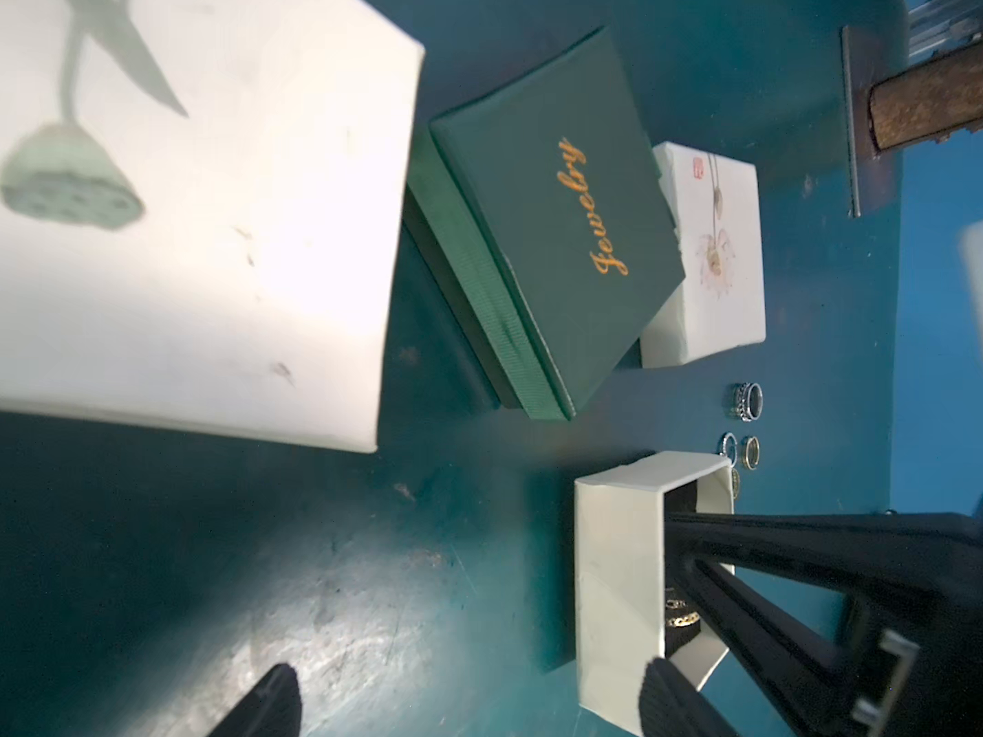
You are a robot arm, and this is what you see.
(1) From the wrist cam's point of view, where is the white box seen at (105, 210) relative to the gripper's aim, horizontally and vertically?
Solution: 5.6 centimeters to the left, then 8.0 centimeters up
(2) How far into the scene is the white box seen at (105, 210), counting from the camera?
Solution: 7.0 centimeters
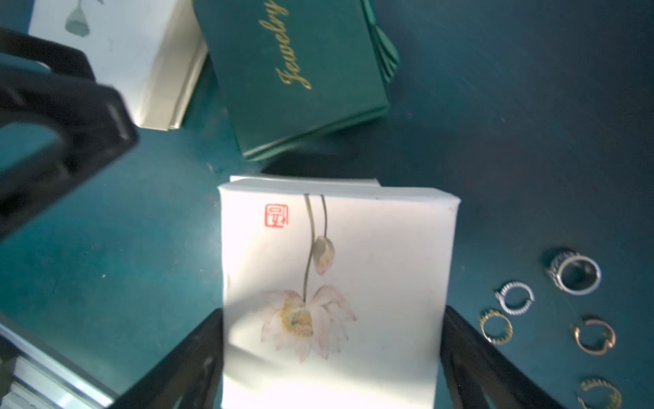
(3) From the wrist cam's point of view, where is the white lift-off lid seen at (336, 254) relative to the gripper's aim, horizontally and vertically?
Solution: 0.1 centimeters to the left, then 3.6 centimeters up
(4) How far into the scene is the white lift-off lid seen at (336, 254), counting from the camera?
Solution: 7.9 centimeters
